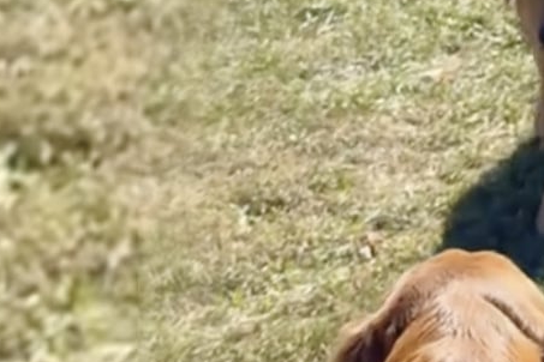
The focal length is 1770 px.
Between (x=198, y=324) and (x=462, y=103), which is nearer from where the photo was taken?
(x=198, y=324)

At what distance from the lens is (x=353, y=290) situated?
15.4 feet

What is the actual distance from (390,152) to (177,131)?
68cm

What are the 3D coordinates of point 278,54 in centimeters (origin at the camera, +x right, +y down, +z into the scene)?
(2, -42, 583)

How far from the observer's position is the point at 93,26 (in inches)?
235

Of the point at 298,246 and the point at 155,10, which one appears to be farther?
the point at 155,10

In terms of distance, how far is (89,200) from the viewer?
5097mm

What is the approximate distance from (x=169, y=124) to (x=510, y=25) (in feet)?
3.95

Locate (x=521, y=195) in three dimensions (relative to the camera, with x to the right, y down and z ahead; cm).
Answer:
(71, 4, 505)

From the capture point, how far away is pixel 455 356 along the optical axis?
293cm

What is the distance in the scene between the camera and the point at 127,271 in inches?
190

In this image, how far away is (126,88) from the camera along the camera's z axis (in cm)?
564

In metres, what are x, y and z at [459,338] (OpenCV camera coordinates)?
(0.32, 0.27, 2.98)

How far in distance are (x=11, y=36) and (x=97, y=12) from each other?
33 centimetres

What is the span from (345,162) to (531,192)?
569mm

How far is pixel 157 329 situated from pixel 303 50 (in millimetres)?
1542

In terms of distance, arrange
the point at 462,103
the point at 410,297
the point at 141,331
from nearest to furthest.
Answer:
the point at 410,297, the point at 141,331, the point at 462,103

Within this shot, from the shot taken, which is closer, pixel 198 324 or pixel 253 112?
pixel 198 324

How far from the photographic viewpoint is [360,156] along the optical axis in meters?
5.28

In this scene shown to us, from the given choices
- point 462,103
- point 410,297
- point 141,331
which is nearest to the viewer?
point 410,297

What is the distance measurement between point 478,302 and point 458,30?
288cm

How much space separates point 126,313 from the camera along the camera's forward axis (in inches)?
184

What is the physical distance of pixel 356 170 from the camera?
523cm
